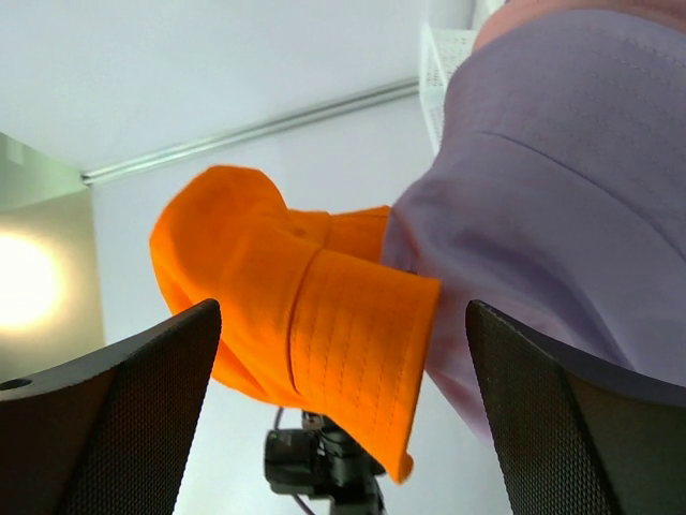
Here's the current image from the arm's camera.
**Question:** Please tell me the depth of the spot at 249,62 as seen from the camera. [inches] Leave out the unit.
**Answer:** 30.7

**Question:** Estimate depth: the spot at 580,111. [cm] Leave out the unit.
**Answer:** 15.1

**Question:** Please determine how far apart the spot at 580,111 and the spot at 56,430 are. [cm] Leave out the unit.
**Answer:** 17.6

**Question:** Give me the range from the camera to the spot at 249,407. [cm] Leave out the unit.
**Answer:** 90.9

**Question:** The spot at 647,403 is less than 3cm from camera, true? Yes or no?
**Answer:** No

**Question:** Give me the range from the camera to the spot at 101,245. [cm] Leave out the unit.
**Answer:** 101.2

